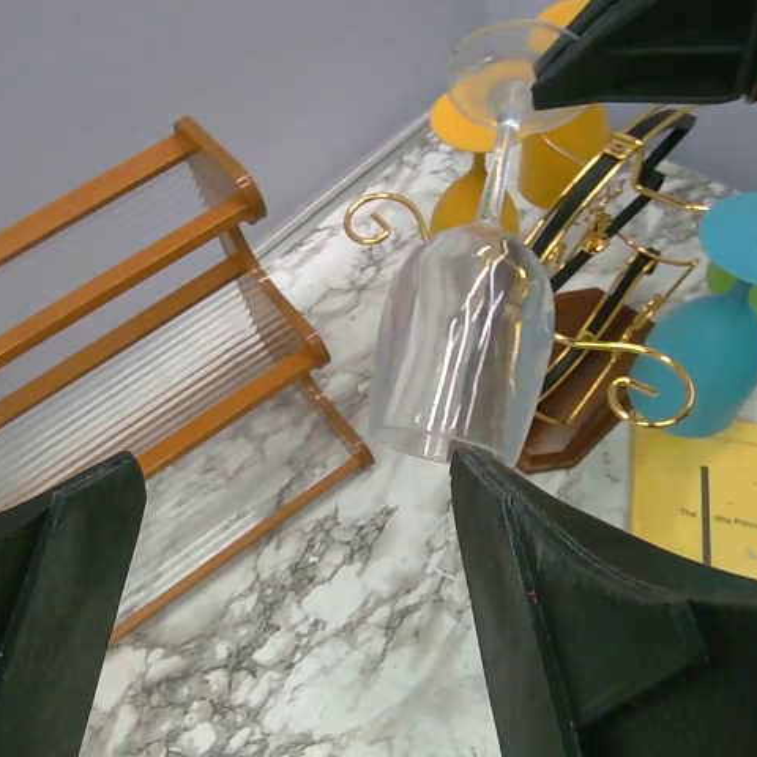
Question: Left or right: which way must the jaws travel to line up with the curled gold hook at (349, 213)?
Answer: Right

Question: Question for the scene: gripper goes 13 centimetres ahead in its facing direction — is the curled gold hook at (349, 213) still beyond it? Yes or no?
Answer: Yes

